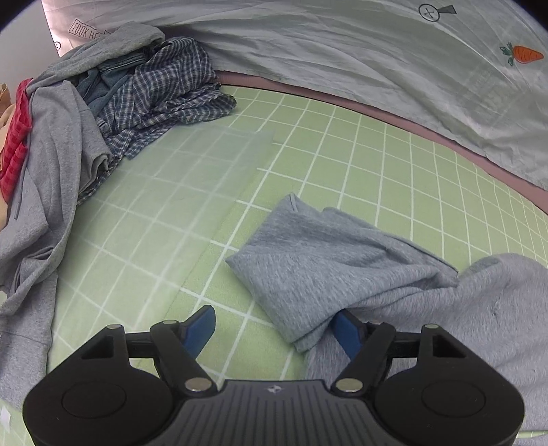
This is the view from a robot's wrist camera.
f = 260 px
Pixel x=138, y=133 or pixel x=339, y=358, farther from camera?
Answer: pixel x=138, y=133
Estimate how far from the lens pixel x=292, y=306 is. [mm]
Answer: 160
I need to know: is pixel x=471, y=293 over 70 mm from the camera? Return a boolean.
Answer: True
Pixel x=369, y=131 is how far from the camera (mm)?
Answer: 304
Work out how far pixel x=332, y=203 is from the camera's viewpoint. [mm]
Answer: 236
